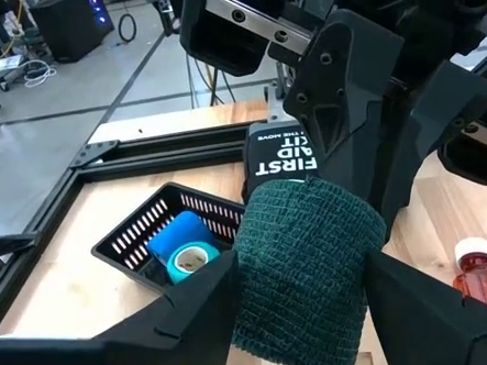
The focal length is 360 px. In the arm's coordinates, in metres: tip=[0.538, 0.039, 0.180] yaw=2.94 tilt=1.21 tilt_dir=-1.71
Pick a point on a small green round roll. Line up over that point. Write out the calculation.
Small green round roll: at (300, 274)
Spot straight below the gripper: (304, 263)
Gap right in the image ≈ 0.000 m
Gap up in the image ≈ -0.008 m
Image right, in the arm's axes = (cos(yaw), sin(yaw)) = (cos(2.94), sin(2.94)) = (-0.980, 0.200)
Image up, in the arm's axes = (-sin(yaw), cos(yaw)) = (-0.200, -0.980)
Move = gap right × image right + gap up × image up = 0.000 × (-0.980, 0.200) + (-0.008) × (-0.200, -0.980) = (0.002, 0.008) m
Target = tip + move = (0.538, 0.039) + (0.002, 0.008) = (0.540, 0.047) m
Length of the move = √(0.002² + 0.008²) = 0.008 m
Lined up to begin with (within 0.02 m)? 0.008 < 0.02, so yes
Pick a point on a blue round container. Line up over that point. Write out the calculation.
Blue round container: at (176, 231)
Spot straight below the gripper: (304, 263)
Gap right in the image ≈ -0.128 m
Gap up in the image ≈ 0.170 m
Image right, in the arm's axes = (cos(yaw), sin(yaw)) = (cos(2.94), sin(2.94)) = (-0.980, 0.200)
Image up, in the arm's axes = (-sin(yaw), cos(yaw)) = (-0.200, -0.980)
Move = gap right × image right + gap up × image up = -0.128 × (-0.980, 0.200) + 0.170 × (-0.200, -0.980) = (0.091, -0.192) m
Target = tip + move = (0.538, 0.039) + (0.091, -0.192) = (0.629, -0.153) m
Length of the move = √(0.091² + (-0.192)²) = 0.212 m
Lined up to begin with (within 0.02 m)? 0.212 ≥ 0.02, so no
